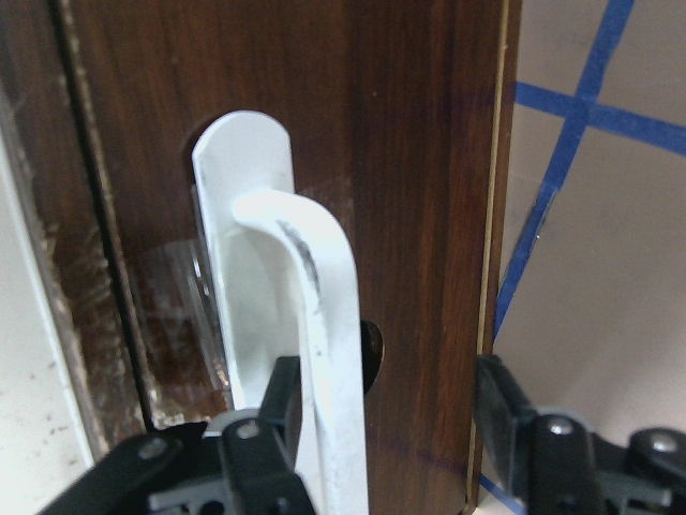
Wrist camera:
How far off is the surface at (232, 325) from whoever took this picture? Roughly is fine.
roughly 137 millimeters
The surface at (319, 48) from the handle near (322, 279), distance? Roughly is fine.
roughly 72 millimeters
Does the handle near (322, 279) sit beyond the 63 millimeters mark from the camera?
yes
How far from the camera would you say the surface at (581, 69) is? Roughly is fine.
roughly 211 millimeters
Report the depth value at the surface at (34, 339). Roughly is fine.
roughly 115 millimeters
